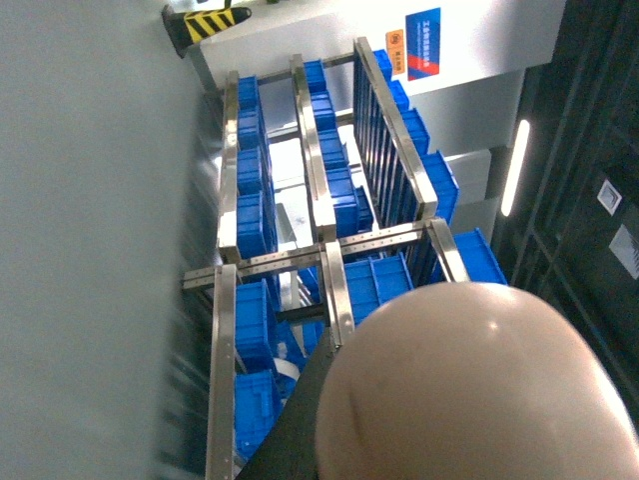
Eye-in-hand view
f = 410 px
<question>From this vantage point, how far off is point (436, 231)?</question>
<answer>That's 198.7 centimeters.</answer>
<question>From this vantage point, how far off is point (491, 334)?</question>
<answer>That's 7.6 centimeters.</answer>
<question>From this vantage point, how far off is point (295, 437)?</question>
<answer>That's 8.8 centimeters.</answer>
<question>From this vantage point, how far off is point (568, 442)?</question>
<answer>That's 6.5 centimeters.</answer>
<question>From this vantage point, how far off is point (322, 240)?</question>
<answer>That's 219.5 centimeters.</answer>
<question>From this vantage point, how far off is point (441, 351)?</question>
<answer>That's 7.5 centimeters.</answer>
